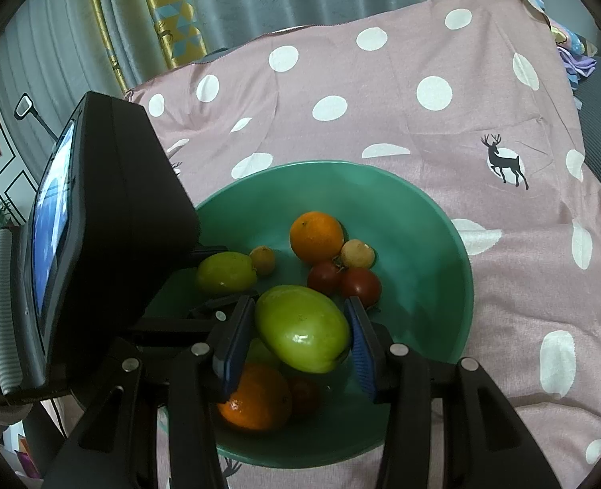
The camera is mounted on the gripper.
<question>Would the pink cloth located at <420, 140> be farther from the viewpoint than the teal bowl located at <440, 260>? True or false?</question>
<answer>True</answer>
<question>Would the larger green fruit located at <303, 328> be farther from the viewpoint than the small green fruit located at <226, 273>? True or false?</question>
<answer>False</answer>
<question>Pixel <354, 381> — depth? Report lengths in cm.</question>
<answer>Approx. 14.6 centimetres</answer>
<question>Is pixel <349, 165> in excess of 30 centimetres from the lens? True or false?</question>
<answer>False</answer>
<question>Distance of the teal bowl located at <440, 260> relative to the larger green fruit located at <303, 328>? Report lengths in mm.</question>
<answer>Approx. 94 millimetres</answer>
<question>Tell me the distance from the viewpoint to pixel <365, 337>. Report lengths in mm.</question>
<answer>Approx. 85 millimetres</answer>
